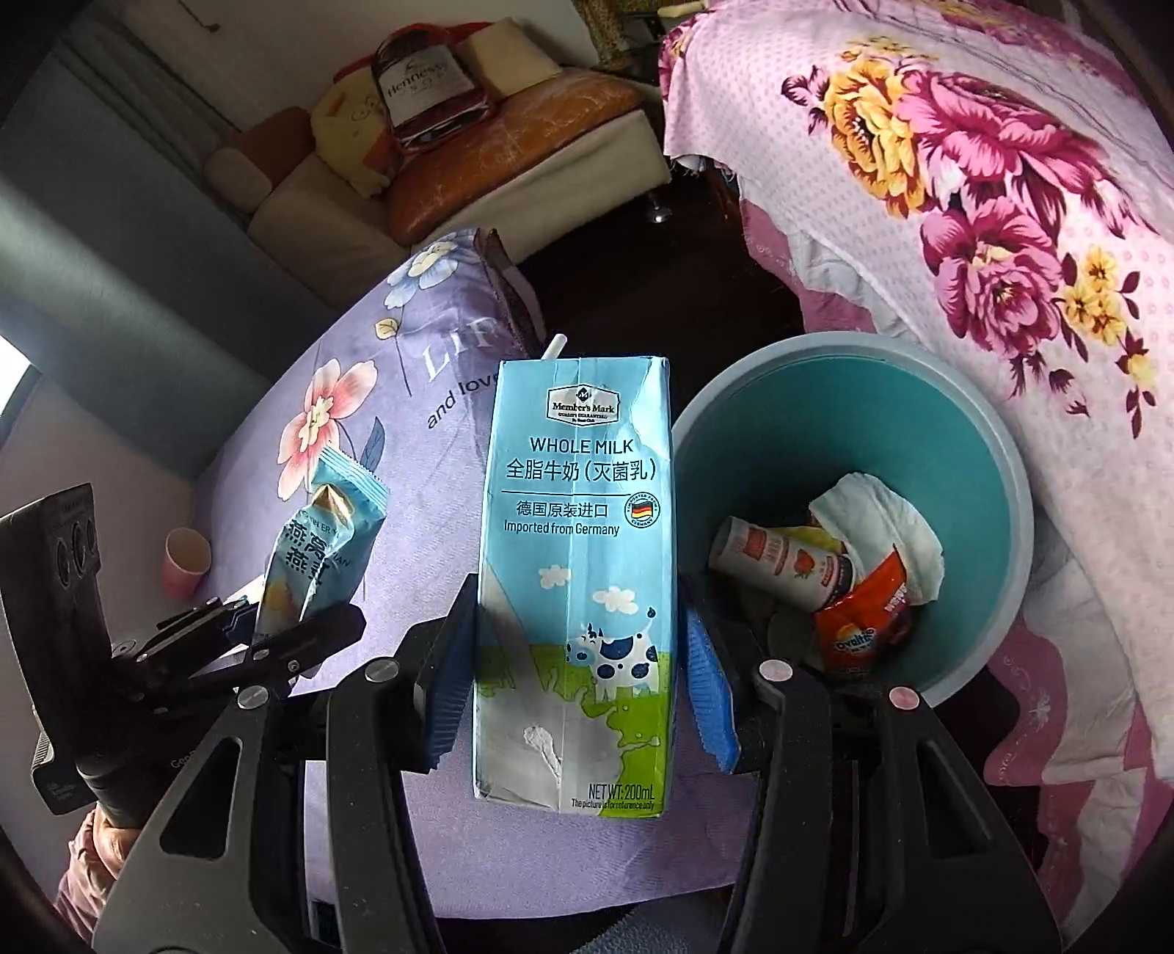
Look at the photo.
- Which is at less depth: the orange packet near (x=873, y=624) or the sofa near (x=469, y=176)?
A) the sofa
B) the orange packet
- B) the orange packet
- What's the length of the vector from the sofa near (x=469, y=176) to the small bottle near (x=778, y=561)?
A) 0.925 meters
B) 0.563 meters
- A) 0.925 meters
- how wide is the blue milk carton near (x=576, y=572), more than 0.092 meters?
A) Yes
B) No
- B) No
